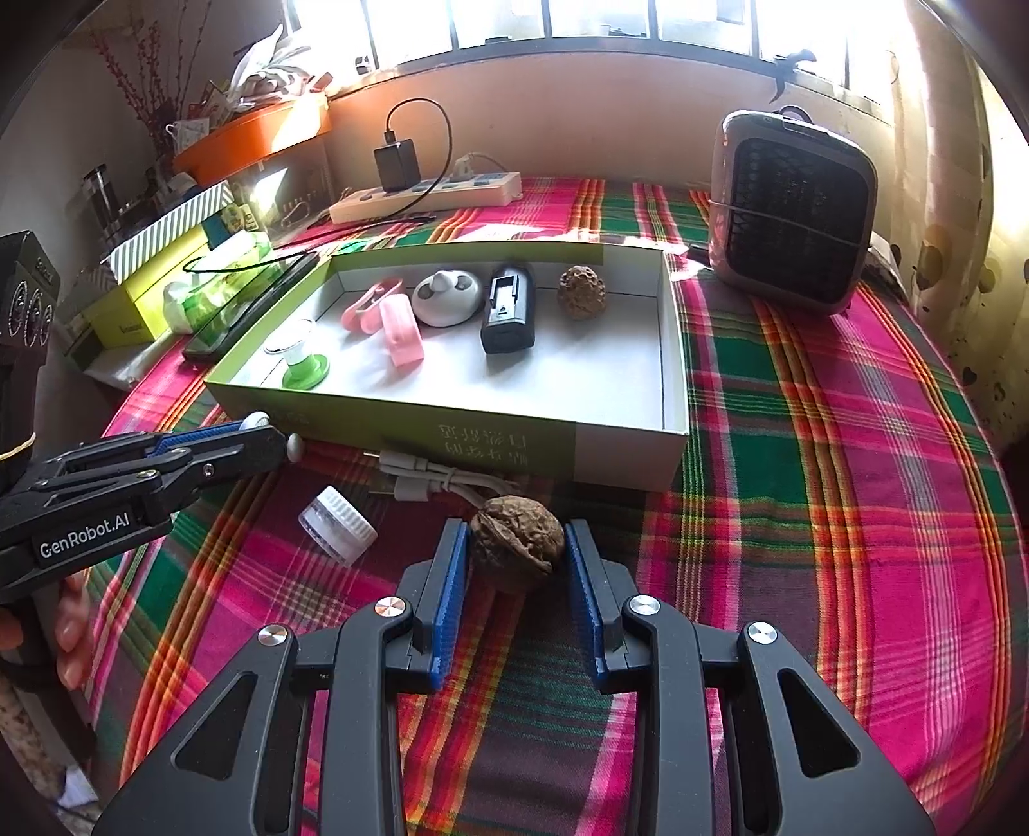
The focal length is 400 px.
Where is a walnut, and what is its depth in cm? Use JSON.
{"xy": [516, 538], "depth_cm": 11.0}
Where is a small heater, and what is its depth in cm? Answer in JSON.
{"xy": [795, 190], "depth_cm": 16.0}
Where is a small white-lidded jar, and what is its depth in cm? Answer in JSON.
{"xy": [334, 523], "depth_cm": 12.5}
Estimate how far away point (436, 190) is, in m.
0.39
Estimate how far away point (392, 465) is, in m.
0.15
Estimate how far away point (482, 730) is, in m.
0.10
